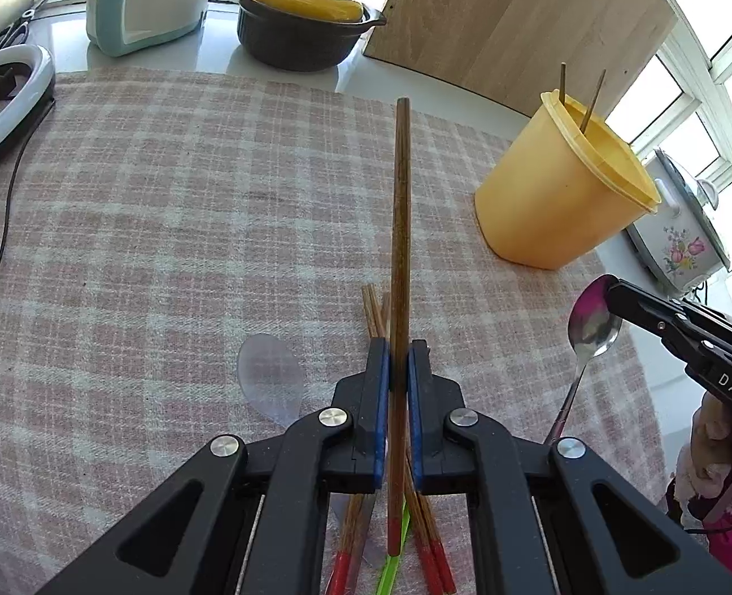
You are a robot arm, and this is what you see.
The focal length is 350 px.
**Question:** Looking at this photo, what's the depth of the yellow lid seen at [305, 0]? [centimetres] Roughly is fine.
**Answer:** Roughly 26cm from the viewpoint.

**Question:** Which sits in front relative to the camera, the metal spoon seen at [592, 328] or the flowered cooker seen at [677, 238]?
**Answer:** Closer: the metal spoon

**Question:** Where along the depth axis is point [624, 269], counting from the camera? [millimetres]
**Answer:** It's about 430mm away.

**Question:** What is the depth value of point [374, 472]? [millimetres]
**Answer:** Close to 70mm.

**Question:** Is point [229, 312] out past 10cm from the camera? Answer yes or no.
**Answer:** Yes.

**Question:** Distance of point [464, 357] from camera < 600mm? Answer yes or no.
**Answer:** Yes.

